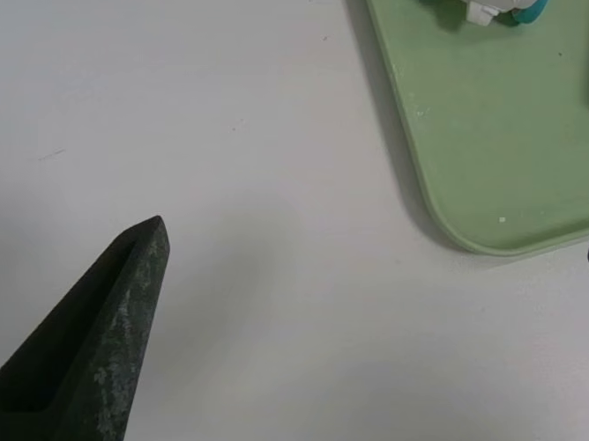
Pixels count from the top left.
the tray @ (501, 155) camera range ... 25.5 centimetres.
depth reading for the spot at pixel (174, 113) ... 25.1 centimetres.
sensor-to-spot at pixel (184, 6) distance ... 26.0 centimetres.
the tray @ (501, 155) ↔ the spot at pixel (188, 29) distance ... 15.0 centimetres.
the spot at pixel (249, 367) distance from lens ... 23.4 centimetres.
the spot at pixel (336, 209) distance from viewpoint ... 24.8 centimetres.
dist the spot at pixel (249, 367) to the spot at pixel (355, 132) ... 11.2 centimetres.
